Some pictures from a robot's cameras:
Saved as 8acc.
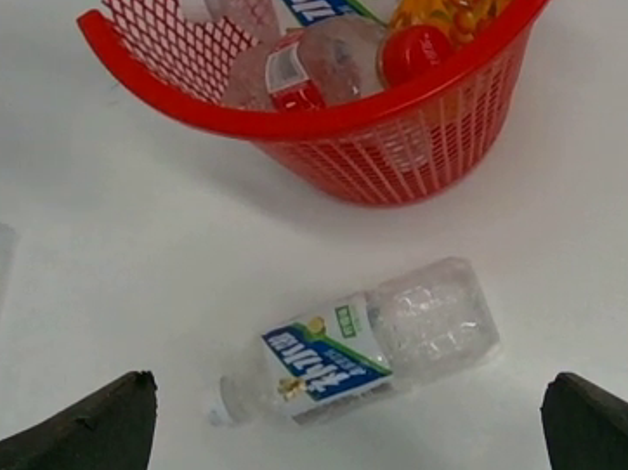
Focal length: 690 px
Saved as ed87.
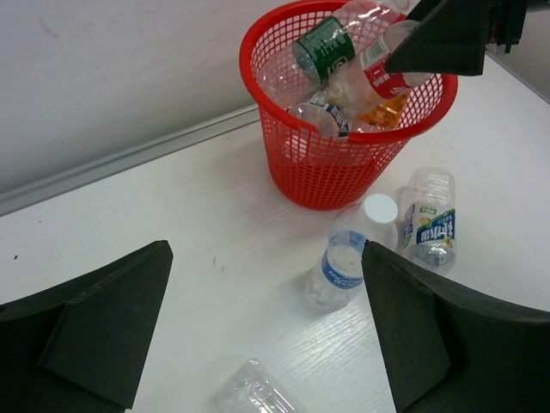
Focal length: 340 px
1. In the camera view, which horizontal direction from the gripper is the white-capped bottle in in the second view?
Right.
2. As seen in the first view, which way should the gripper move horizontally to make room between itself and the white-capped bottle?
Left.
